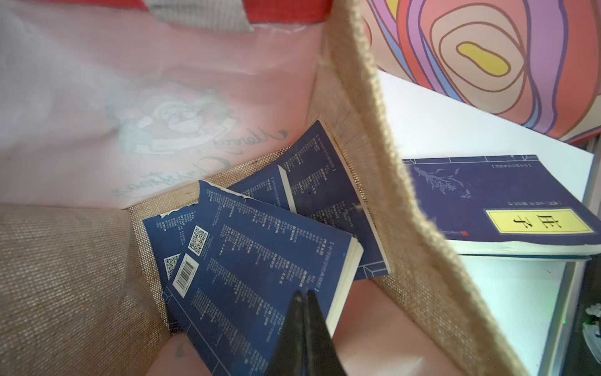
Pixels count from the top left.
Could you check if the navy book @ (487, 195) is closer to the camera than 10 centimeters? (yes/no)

No.

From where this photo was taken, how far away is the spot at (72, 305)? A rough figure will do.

15 centimeters.

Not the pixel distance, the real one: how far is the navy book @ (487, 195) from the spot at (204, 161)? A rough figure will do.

34 centimeters.

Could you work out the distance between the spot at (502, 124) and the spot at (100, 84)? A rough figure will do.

52 centimeters.

